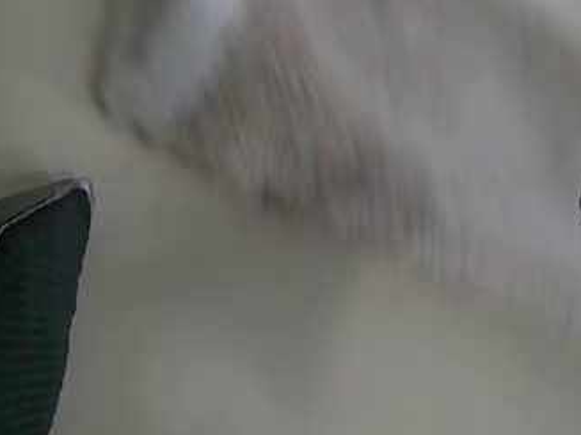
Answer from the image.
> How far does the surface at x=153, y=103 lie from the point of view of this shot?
11 cm
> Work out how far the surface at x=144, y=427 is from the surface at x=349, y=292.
4 cm
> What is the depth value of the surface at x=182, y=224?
11 cm
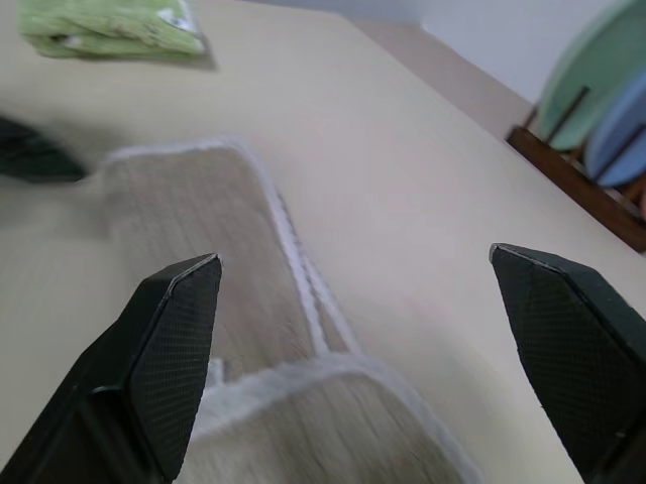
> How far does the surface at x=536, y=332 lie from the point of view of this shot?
8 cm
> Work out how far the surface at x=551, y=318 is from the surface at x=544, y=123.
47 cm
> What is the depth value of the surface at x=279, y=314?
21 cm
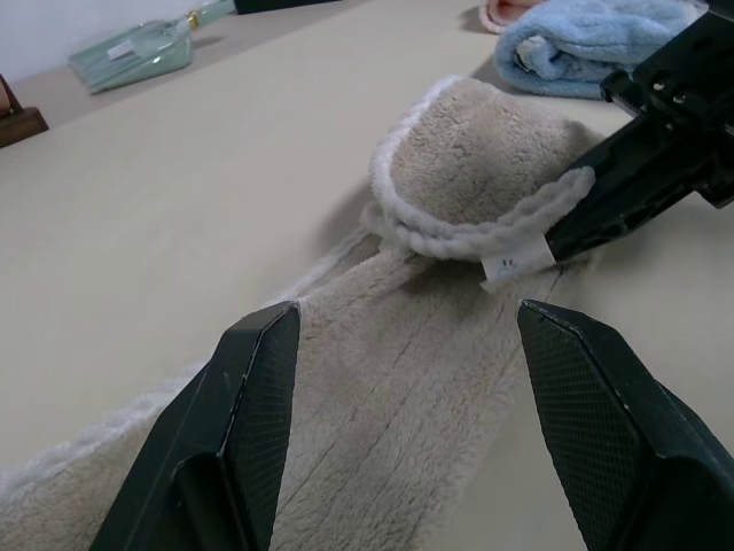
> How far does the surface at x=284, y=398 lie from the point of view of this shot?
9 cm
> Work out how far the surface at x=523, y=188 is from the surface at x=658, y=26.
22 cm
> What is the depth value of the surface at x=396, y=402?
15 cm
